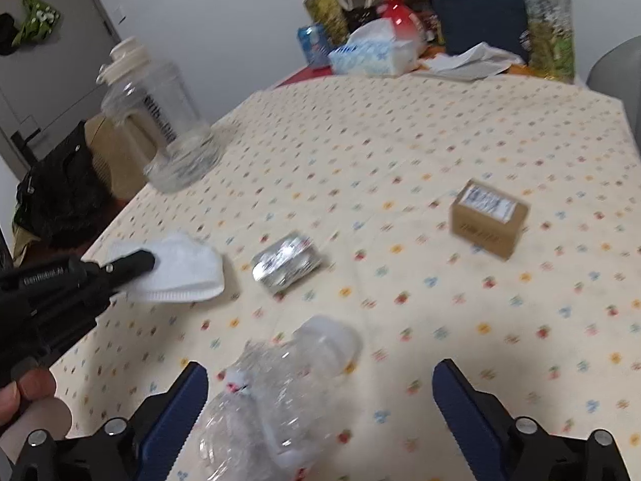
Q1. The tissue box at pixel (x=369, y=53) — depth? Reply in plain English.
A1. I'd say 41.2 cm.

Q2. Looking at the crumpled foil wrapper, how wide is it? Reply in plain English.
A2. Somewhere near 4.2 cm.

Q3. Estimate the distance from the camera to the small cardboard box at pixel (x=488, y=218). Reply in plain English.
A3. 16.5 cm from the camera.

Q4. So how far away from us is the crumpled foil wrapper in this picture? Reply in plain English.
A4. 19.5 cm.

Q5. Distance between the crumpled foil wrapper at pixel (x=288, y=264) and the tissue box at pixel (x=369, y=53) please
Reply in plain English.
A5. The distance is about 43.2 cm.

